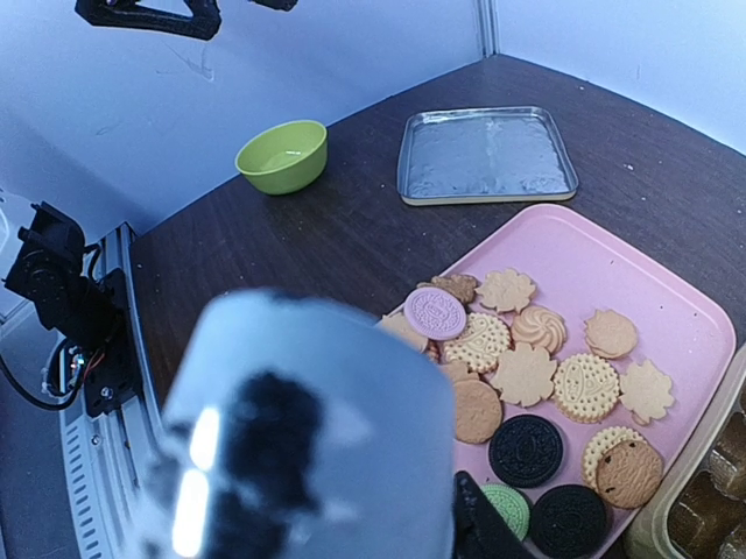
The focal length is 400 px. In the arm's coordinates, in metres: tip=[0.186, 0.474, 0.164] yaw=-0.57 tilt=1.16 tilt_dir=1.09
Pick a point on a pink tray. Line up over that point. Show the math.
Pink tray: pixel (586, 270)
Spot straight below the gripper: (438, 533)
Gap right in the image ≈ 0.141 m
Gap up in the image ≈ 0.180 m
Image right, in the arm's axes = (cos(yaw), sin(yaw)) = (cos(-0.57), sin(-0.57)) = (0.842, -0.540)
Image up, in the arm's axes = (-sin(yaw), cos(yaw)) = (0.540, 0.842)
Move = gap right × image right + gap up × image up = 0.141 × (0.842, -0.540) + 0.180 × (0.540, 0.842) = (0.216, 0.075) m
New position = tip + move = (0.186, 0.474) + (0.216, 0.075) = (0.402, 0.549) m
Distance to move = √(0.216² + 0.075²) = 0.229 m
Lined up to begin with (within 0.02 m)? 0.229 ≥ 0.02, so no
